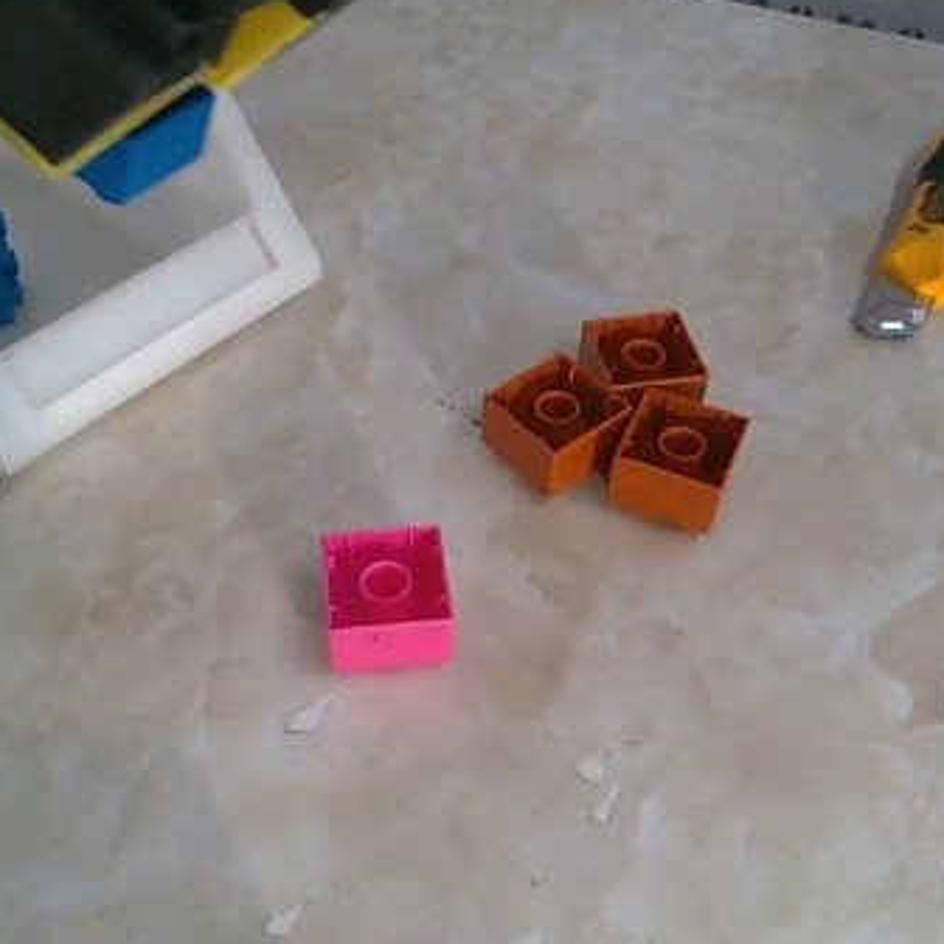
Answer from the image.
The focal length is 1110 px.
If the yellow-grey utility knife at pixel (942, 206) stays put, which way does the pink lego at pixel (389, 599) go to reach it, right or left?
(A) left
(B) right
(B)
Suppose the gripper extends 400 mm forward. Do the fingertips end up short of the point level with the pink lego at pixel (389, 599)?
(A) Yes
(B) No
(B)
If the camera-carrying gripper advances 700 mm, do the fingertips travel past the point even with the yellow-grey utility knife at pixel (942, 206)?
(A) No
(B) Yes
(B)
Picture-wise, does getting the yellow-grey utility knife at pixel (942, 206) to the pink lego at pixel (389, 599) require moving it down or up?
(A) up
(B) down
(B)
